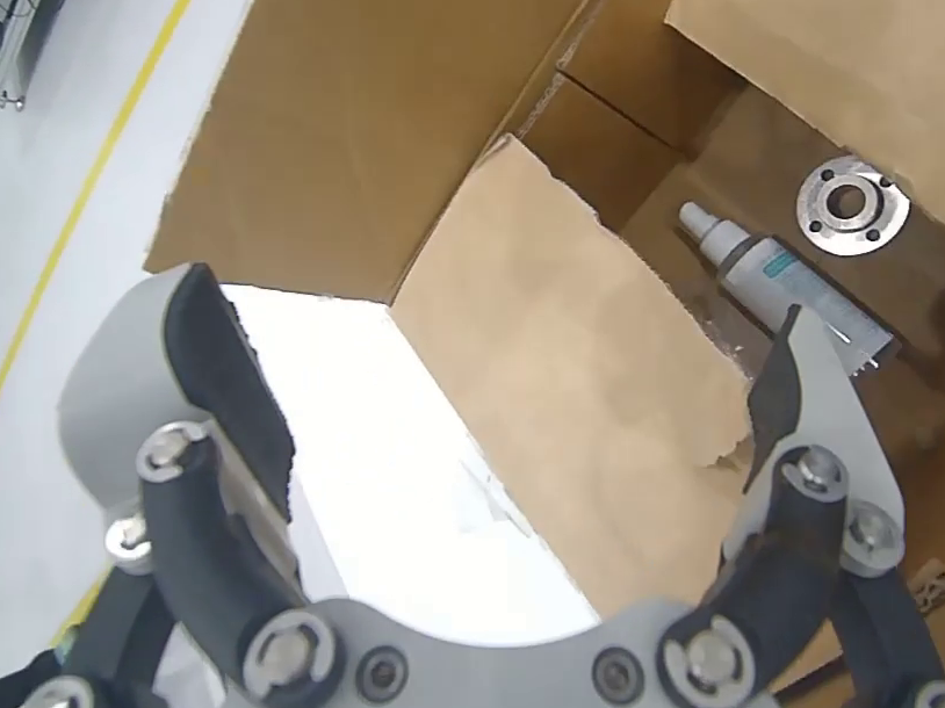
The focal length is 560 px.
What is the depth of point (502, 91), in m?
0.247
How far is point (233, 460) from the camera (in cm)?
8.6
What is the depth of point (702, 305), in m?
0.365
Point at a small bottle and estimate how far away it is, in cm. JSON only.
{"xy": [760, 272], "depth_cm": 31.6}
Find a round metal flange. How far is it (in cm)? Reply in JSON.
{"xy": [848, 208], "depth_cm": 32.0}
